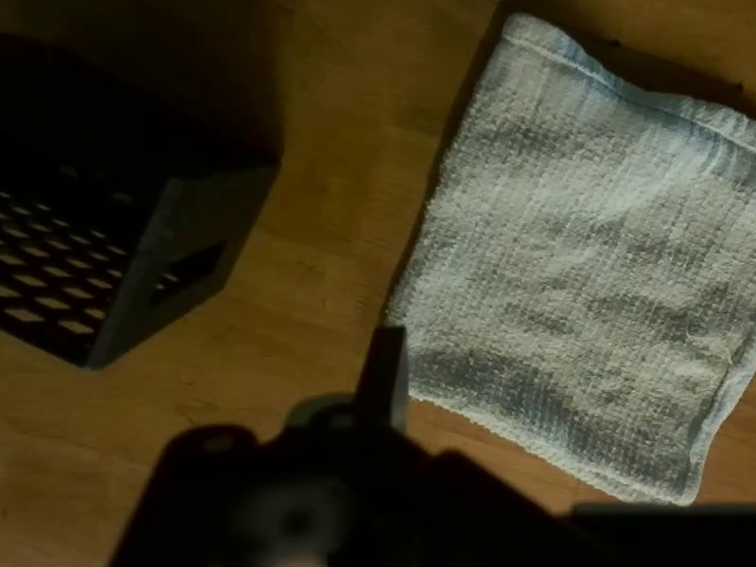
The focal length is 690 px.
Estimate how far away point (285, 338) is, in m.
0.386
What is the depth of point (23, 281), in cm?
27.0
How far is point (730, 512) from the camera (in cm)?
9.6
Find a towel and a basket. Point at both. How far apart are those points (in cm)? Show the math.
Towel: at (612, 233), depth ≈ 35.9 cm
Basket: at (211, 213), depth ≈ 29.6 cm
Offset across the image ≈ 18.4 cm
Depth offset = 35.9 - 29.6 = 6.3 cm
Straight-line distance = √(offset across the image² + depth offset²) = √(18.4² + 6.3²) = 19.4 cm
